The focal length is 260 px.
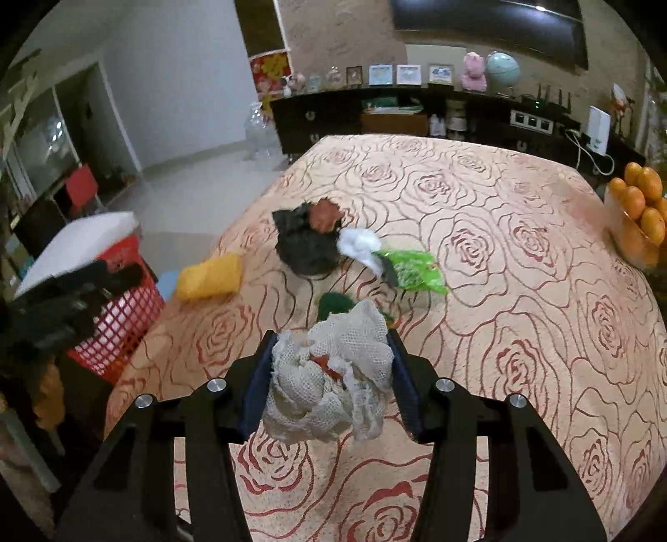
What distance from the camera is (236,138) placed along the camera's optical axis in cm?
200.0

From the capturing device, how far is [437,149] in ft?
1.462

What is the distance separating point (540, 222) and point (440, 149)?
0.884ft

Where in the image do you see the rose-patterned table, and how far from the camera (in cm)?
(521,271), 21.5 cm

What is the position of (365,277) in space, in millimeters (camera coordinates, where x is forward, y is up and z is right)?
(245, -3, 33)

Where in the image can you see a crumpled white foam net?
[334,380]

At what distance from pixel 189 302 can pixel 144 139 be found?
347.4cm

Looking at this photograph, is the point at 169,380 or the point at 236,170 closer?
the point at 169,380

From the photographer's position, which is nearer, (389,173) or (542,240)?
(542,240)

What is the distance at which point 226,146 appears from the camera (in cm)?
209.7

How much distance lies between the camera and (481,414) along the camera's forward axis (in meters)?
0.062

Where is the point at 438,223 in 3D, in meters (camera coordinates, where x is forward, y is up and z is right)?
(0.285, 0.061, 0.128)

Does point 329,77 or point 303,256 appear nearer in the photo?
point 303,256

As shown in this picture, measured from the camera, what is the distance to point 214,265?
263 mm

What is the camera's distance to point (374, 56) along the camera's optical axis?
116.4cm

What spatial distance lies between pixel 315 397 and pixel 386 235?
221mm

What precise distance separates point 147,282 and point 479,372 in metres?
0.371

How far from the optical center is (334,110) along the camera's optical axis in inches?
45.85

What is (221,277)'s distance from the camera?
0.251 meters
